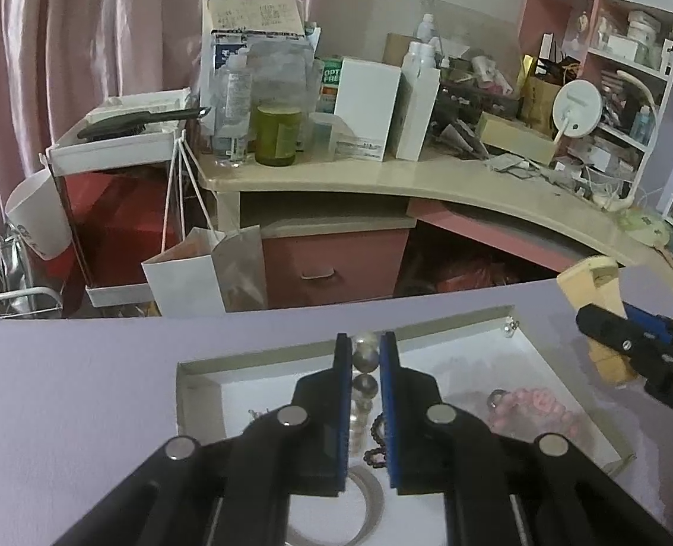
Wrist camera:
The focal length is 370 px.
- Locate a shallow white tray with one point.
- 575,391
- Where in the image do you see the cluttered cream desk, and how far from the camera (in centimetres)?
- 427,178, 66.4cm
- Give a pixel on the white paper bag, and its distance along the optical axis in centimetres.
- 202,273, 50.4cm
- I'd like the distance from the camera to pixel 265,79.
- roughly 54.0cm
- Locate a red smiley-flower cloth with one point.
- I can't spot any red smiley-flower cloth.
- Of pixel 238,176 and pixel 402,391, which lies nearer to the camera?
- pixel 402,391
